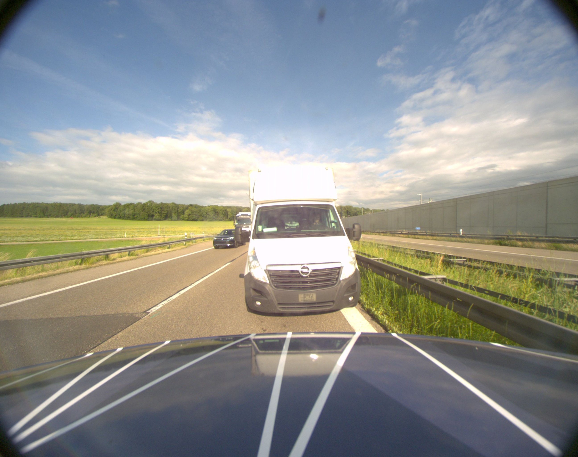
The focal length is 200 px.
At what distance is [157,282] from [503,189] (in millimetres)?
33610

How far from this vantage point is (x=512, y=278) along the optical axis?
3.45m

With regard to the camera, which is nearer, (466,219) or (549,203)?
(549,203)

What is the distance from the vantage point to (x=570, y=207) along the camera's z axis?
17.6 metres

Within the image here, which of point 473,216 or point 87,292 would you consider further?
point 473,216

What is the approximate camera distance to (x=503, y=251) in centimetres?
1340

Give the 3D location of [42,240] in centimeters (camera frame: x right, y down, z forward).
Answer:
(-5845, 234, 4791)

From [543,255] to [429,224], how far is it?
25744 mm

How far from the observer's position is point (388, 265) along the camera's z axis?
19.9ft

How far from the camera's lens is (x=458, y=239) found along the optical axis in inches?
860

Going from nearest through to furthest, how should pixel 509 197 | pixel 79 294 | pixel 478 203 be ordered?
pixel 79 294 < pixel 509 197 < pixel 478 203

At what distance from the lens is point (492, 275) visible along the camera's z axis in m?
3.96

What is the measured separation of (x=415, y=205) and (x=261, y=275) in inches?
1713

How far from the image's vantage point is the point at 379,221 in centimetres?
5363

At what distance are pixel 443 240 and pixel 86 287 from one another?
29917mm

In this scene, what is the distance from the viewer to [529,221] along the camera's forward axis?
20.6m

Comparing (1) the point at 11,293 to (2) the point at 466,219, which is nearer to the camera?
(1) the point at 11,293

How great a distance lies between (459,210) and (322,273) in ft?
116

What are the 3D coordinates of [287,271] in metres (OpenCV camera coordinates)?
(-0.04, 0.61, 3.04)

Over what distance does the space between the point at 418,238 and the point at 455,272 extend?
26.8 m

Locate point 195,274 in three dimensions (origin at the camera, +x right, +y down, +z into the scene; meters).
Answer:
(-3.65, 1.68, 7.84)

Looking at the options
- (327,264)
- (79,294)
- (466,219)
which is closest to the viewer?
(327,264)

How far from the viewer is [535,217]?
2011 centimetres
